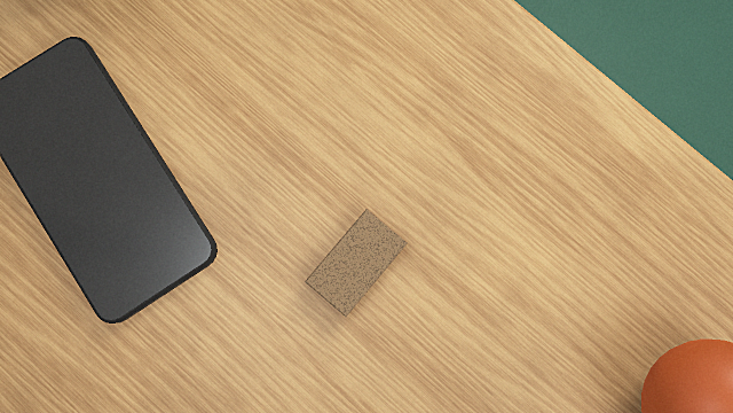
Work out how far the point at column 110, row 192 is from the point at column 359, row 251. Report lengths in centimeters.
13.8
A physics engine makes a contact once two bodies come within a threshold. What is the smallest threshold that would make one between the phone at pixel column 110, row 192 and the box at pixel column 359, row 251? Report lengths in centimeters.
5.1
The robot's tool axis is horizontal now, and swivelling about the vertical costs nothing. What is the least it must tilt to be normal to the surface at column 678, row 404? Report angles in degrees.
38
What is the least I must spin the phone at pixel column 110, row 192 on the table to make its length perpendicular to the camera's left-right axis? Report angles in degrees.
33
